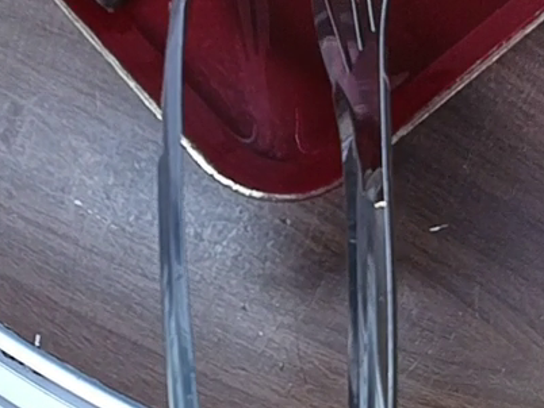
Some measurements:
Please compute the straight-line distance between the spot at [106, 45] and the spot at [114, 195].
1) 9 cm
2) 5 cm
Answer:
2
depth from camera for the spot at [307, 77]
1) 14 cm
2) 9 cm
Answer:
1
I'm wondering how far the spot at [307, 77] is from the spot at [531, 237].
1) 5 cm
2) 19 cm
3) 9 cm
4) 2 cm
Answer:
3
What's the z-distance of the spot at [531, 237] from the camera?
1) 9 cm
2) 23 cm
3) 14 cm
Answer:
3
